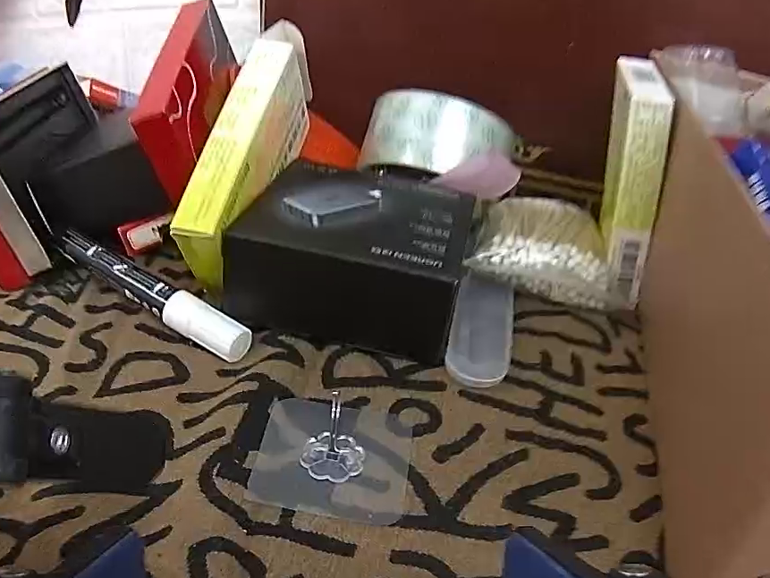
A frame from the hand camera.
Once the photo is flipped left to right, which side of the frame holds the white cap at (207, 327), left or right?
Answer:
right
If x increases rightward in the image, is the image x of the white cap at (207, 327) minus the image x of the tape roll at (436, 131) negative or positive?
Answer:
negative
